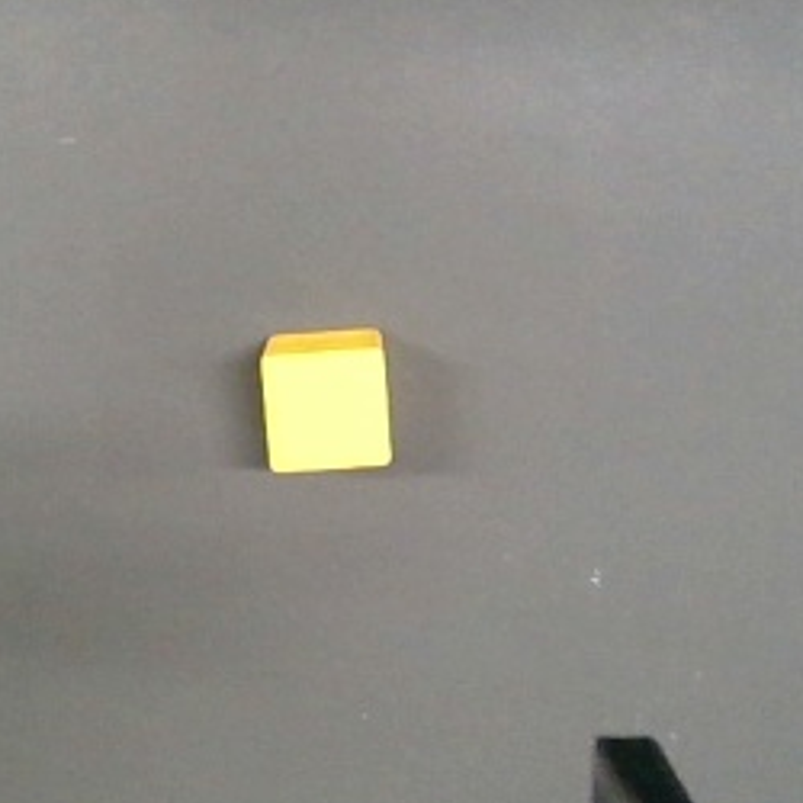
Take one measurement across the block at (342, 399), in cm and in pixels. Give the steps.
Real size: about 5.0 cm
Edge pixels: (263, 405), (388, 397)
Size in the image = sqrt((388 - 263)^2 + (405 - 397)^2) = 125 px
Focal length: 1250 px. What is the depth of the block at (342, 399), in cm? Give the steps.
Depth = focal length * real size / size in the image = 1250 * 5.0 / 125 = 50.0 cm
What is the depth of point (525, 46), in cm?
53.1
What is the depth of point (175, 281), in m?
0.552
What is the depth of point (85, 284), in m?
0.554
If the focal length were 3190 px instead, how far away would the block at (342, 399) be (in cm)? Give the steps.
Depth = focal length * real size / size in the image = 3190 * 5.0 / 125 = 127.6 cm
